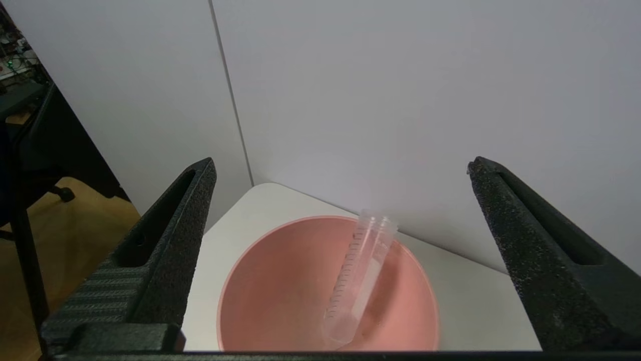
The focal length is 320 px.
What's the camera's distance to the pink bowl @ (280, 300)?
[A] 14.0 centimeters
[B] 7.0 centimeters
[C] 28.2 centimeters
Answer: C
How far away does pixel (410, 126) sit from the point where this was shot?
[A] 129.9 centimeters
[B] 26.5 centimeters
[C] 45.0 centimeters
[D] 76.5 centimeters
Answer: B
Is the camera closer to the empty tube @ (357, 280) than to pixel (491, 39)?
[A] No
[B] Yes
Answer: A
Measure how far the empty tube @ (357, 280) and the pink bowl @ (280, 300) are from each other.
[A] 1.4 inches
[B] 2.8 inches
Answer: B
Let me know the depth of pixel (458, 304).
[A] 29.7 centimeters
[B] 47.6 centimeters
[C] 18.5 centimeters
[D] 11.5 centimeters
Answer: A
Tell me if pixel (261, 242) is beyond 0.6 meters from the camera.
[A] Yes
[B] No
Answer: B
